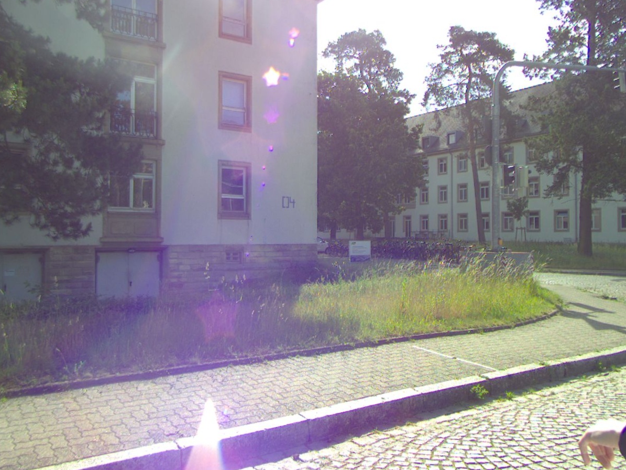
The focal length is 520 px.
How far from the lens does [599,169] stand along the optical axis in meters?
25.2

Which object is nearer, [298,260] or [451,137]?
[298,260]

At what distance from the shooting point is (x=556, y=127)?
89.4 ft

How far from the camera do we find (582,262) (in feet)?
84.1

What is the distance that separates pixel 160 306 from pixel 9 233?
968 cm

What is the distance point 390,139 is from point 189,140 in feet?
59.7

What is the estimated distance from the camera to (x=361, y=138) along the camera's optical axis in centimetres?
3365

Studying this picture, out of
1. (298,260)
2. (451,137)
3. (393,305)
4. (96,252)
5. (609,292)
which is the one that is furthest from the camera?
(451,137)

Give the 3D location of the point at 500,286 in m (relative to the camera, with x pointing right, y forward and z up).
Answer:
(3.39, 9.97, -0.90)

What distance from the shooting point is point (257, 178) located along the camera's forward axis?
2128 centimetres

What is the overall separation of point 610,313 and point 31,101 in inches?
437

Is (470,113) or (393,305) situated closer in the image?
(393,305)

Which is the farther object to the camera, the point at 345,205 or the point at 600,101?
the point at 345,205

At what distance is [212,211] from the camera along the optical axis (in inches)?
789

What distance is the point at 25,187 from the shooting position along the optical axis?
9.62 meters

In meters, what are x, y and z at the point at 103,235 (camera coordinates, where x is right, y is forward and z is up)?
(-7.34, 17.40, -0.02)

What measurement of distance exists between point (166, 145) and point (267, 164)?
14.8 feet

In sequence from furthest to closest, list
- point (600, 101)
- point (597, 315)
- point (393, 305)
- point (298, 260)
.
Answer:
point (600, 101) → point (298, 260) → point (597, 315) → point (393, 305)

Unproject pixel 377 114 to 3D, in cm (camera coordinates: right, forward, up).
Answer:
(458, 3782, 837)

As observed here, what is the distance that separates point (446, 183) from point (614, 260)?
42426 mm

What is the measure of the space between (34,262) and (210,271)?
6399 millimetres

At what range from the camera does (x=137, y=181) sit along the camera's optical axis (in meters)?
21.1

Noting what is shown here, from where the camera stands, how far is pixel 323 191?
1367 inches
